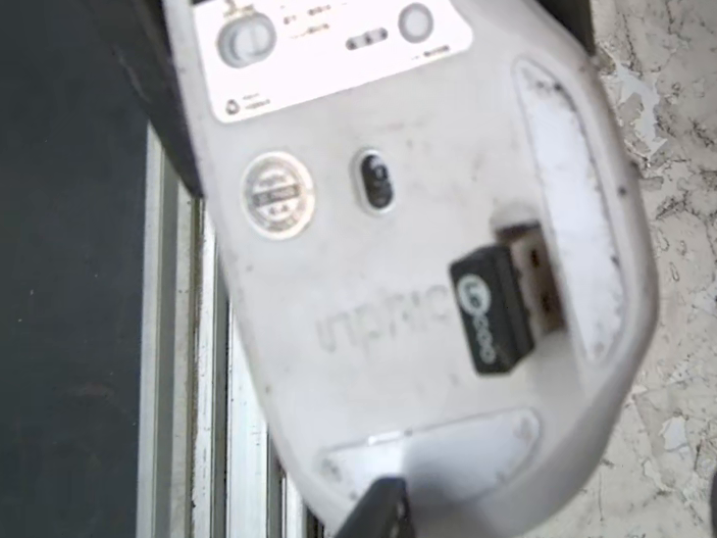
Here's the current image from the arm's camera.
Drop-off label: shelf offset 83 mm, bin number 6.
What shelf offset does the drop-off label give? The label gives a shelf offset of 83 mm.
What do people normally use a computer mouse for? It's used to move the pointer and click on things on a computer screen.
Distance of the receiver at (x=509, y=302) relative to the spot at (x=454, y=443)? Around 2.3 cm
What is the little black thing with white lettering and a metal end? It's a small USB wireless receiver.
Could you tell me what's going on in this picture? A pale computer mouse is seen from its underside, with a small black USB receiver sticking out of a slot in it. Behind it are a dark surface edged with metal strips on the left and a worn, speckled, light surface on the right. The mouse looks a bit scuffed and dirty.
